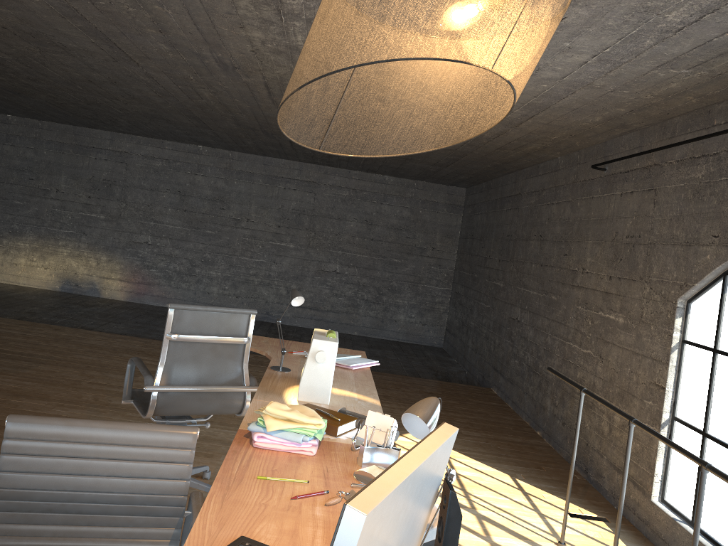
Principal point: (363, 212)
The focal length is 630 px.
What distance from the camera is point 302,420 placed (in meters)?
2.02

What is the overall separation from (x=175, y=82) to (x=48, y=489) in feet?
13.8

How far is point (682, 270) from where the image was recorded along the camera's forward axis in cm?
366

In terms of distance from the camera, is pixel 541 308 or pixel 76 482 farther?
pixel 541 308

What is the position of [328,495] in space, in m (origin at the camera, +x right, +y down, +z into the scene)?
(-0.10, 0.78, 1.72)

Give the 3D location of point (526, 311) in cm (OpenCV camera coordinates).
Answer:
(163, 99, 630)

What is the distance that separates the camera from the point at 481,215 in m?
8.85

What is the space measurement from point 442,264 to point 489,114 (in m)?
9.07

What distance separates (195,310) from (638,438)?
2798 millimetres

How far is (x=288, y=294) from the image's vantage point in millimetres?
9969

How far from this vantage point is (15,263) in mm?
9765

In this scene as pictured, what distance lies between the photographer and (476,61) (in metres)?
0.91

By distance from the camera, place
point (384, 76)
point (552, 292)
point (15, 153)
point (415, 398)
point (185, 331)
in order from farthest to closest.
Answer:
1. point (15, 153)
2. point (415, 398)
3. point (552, 292)
4. point (185, 331)
5. point (384, 76)

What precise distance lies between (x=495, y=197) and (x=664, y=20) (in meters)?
5.72

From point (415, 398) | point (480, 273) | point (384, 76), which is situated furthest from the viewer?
point (480, 273)

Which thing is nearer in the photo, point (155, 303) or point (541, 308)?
point (541, 308)

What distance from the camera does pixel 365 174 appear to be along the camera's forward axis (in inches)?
398

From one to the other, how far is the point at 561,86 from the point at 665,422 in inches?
80.6

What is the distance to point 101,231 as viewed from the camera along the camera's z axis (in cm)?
985

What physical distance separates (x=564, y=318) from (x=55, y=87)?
553 cm

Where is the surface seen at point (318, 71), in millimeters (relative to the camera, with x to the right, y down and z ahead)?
(-69, -212, 945)

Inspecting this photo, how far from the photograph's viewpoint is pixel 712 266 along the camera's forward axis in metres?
3.39

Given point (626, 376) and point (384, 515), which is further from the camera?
point (626, 376)
